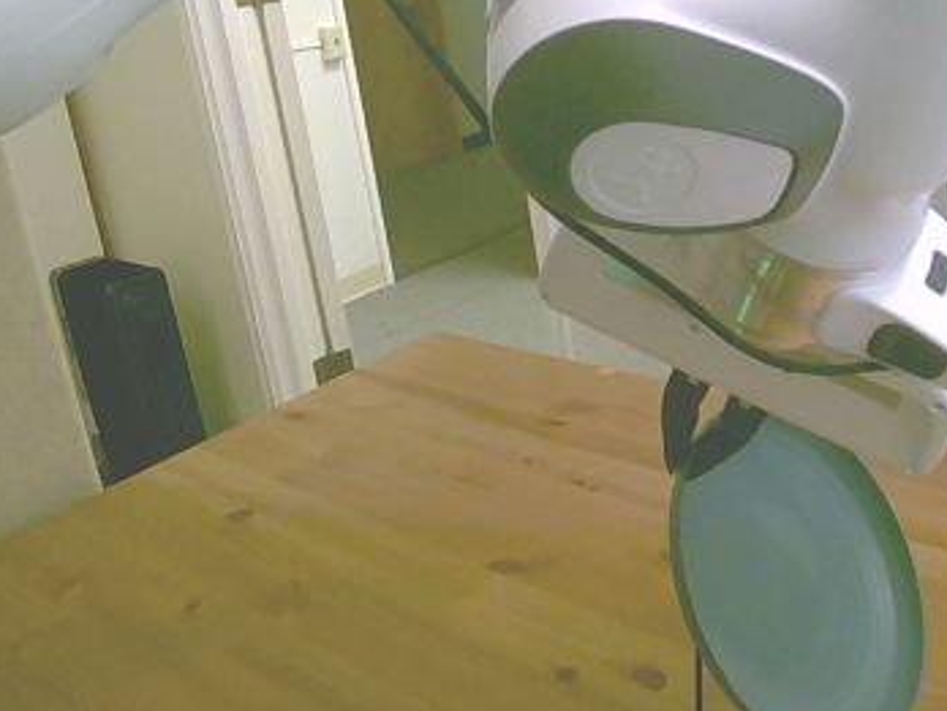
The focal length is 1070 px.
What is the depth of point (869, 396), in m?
0.457
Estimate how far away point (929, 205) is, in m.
0.387
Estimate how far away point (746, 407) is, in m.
0.506
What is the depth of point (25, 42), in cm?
31.2
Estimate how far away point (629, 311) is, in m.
0.486
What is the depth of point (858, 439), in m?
0.476
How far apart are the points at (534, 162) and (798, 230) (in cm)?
10.4
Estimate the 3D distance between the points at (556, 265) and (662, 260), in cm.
5.6
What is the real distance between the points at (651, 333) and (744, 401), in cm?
5.7
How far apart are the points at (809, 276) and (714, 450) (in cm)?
17.6
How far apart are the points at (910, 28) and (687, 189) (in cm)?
8.1
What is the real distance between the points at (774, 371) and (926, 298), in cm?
8.6
